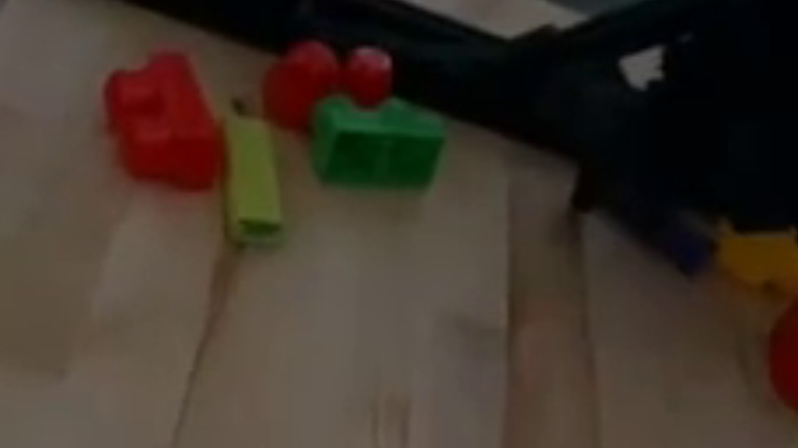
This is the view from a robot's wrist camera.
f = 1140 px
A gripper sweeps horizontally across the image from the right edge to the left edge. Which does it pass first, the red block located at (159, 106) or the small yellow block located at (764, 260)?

the small yellow block

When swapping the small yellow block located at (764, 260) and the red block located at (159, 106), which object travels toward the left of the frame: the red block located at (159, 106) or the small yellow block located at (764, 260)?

the small yellow block

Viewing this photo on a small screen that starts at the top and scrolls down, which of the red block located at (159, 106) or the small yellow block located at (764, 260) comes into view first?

the red block

